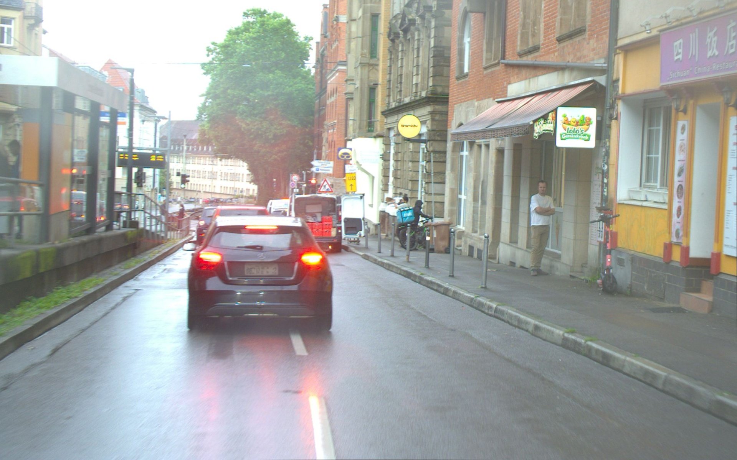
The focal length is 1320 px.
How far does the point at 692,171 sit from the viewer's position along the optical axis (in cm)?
1816

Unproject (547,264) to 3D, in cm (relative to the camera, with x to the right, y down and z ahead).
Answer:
(357, 77, 2579)

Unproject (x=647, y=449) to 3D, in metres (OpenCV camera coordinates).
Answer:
(1.89, 1.50, 8.82)

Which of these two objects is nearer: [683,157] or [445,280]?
[683,157]

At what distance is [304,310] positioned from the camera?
15162 millimetres

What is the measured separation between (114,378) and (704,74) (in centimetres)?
920

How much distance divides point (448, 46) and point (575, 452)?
35469 millimetres

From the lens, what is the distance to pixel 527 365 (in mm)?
13456

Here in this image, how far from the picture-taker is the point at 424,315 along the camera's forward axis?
19531mm

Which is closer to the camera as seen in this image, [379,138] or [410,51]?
[410,51]

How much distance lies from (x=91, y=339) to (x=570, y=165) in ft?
47.6

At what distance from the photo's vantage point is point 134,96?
92.5 feet

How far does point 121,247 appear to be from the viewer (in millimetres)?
27063

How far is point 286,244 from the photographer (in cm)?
1525

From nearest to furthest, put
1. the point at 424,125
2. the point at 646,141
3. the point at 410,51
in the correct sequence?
the point at 646,141
the point at 424,125
the point at 410,51

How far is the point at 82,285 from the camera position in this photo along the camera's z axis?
67.1 ft

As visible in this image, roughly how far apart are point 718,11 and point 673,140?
3.11 meters

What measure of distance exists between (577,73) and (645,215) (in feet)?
18.9

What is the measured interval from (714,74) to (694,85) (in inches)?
32.4

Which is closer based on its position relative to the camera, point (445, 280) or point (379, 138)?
point (445, 280)

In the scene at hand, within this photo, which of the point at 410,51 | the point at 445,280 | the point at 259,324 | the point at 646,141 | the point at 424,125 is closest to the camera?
the point at 259,324

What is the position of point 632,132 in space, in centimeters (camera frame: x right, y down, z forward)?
(427, -148, 2112)

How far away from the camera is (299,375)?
1232cm
